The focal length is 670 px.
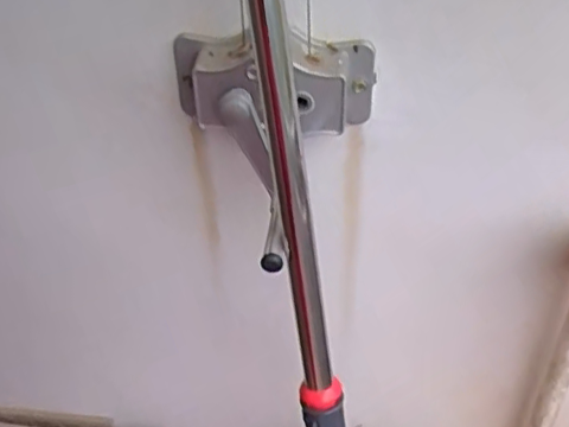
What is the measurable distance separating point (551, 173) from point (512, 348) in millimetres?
182

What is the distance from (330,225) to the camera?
0.57 m

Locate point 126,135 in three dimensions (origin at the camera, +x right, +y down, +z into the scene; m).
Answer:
(-0.121, -0.060, 0.522)

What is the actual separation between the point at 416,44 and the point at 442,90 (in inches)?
1.74

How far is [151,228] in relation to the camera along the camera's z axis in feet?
2.06

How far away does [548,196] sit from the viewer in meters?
0.52

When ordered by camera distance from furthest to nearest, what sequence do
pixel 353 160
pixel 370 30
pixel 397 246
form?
1. pixel 397 246
2. pixel 353 160
3. pixel 370 30

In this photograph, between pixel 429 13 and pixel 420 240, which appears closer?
pixel 429 13

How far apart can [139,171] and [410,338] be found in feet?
0.96

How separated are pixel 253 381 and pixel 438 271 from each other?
0.28m

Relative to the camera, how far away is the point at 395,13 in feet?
1.44

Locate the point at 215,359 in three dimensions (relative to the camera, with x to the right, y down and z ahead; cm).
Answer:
(-7.5, 16.0, 74.0)

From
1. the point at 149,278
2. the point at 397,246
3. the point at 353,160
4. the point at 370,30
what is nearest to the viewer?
the point at 370,30

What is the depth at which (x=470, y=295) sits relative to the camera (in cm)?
59.5

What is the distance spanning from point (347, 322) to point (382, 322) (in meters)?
0.03

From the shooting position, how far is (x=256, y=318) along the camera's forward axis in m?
0.72

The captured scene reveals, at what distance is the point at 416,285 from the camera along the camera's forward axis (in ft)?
1.97

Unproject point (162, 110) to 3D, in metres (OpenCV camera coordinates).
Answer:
(-0.089, -0.075, 0.495)

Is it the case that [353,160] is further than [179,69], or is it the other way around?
[353,160]

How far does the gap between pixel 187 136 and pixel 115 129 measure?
2.15 inches

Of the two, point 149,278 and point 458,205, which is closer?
point 458,205

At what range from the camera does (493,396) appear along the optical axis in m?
0.65

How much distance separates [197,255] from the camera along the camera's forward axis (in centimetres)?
66.1
